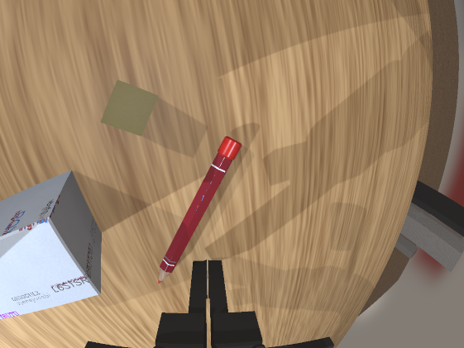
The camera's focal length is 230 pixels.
> How far apart are the jaw tips and the pencil at 199,204?
[A] 51 mm
[B] 28 mm
A
> Distance from the jaw tips to point 337,307 along the approach axis?
[A] 31 mm
[B] 298 mm
[C] 139 mm
[D] 65 mm
C
> Advance the TCP 54 mm along its approach direction: would it remain short of point 246,285?
[A] Yes
[B] No
B
> to point at the box at 25,253 how must the gripper move in left right and up down
[A] right by 65 mm; up by 48 mm
[B] left by 65 mm; down by 48 mm
[C] right by 65 mm; down by 48 mm
[D] left by 65 mm; up by 48 mm
D
